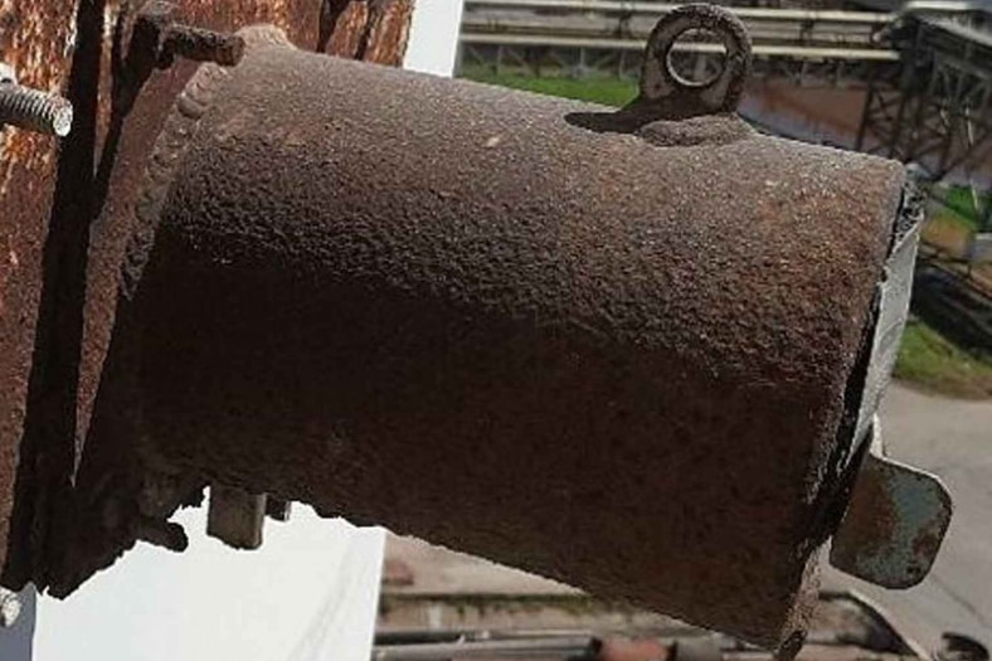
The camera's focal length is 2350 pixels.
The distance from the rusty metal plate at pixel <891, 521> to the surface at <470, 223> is 25.9 cm.
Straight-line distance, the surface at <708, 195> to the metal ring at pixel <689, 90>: 9.2 cm.
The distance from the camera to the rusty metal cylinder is 117.4 cm.
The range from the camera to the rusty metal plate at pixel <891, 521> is 117.1 cm.
